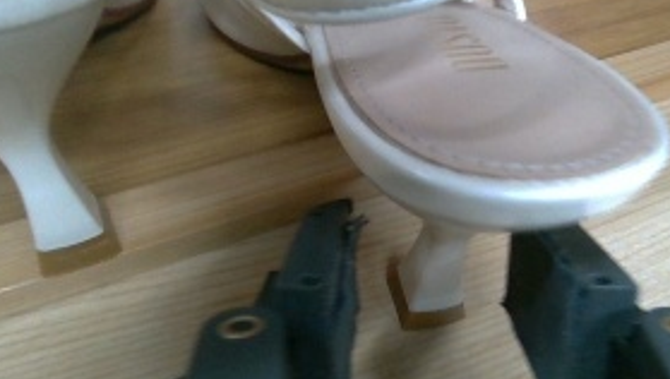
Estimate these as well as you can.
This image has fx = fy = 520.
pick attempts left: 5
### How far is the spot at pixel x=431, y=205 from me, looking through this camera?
Looks like 7.3 cm.

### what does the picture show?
A close view of white heeled shoes on light wood, with a gripper's two dark jaws on either side of one heel.

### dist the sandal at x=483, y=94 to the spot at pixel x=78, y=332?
Approximately 10.3 cm.

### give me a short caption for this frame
White heeled sandals on a wooden surface, with dark gripper jaws in front.

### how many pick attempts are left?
There are 5 pick attempts left.

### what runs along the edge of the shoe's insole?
A line of stitching follows the edge of the insole.

